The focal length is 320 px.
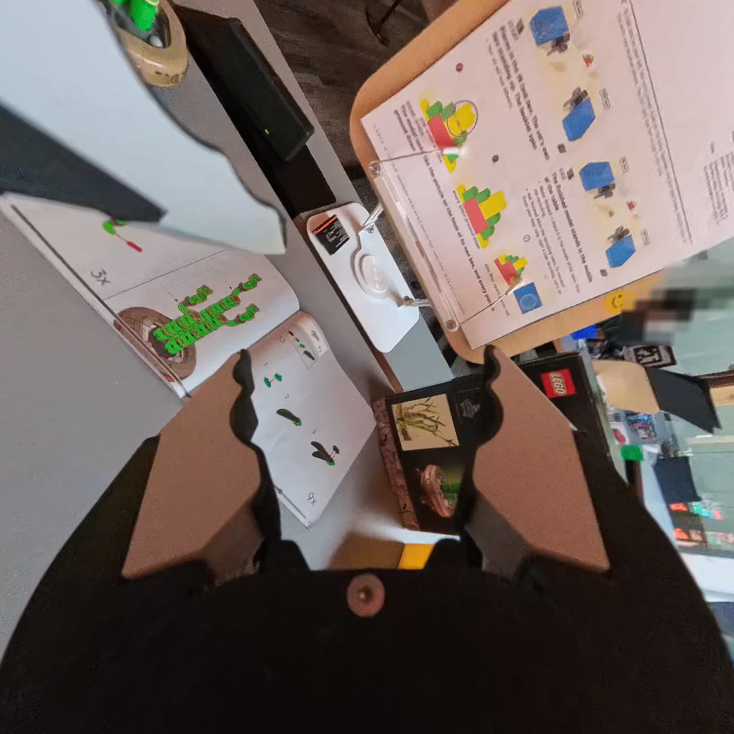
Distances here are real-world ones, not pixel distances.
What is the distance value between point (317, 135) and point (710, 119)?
0.468 meters

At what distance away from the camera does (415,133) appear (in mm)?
335

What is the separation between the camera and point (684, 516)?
4366 mm

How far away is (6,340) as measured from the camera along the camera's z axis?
221 mm

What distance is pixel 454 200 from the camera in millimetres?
351

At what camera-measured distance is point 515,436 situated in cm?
8.4

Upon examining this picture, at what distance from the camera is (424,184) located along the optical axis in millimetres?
350

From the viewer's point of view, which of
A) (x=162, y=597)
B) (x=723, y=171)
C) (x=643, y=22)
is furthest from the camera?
(x=723, y=171)

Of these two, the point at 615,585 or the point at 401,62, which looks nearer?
the point at 615,585

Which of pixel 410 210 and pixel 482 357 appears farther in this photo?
pixel 482 357

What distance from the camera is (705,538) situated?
4.341 m

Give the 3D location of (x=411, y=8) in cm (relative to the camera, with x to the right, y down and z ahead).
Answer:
(42.8, -340.5, 310.0)

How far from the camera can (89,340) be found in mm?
252

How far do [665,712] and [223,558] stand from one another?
72 millimetres

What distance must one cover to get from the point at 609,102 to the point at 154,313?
45.0cm

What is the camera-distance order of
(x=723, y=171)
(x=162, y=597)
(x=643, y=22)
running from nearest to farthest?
(x=162, y=597) < (x=643, y=22) < (x=723, y=171)

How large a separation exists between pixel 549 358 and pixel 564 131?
0.713 ft

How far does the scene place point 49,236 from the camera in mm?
250

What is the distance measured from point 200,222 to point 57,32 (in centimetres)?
3.3

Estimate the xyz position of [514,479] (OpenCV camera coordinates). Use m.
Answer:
(0.034, 0.026, 0.072)

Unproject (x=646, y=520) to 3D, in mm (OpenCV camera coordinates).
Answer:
(57, 31, 63)

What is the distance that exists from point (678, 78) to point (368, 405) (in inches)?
17.47

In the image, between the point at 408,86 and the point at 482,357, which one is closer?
the point at 408,86
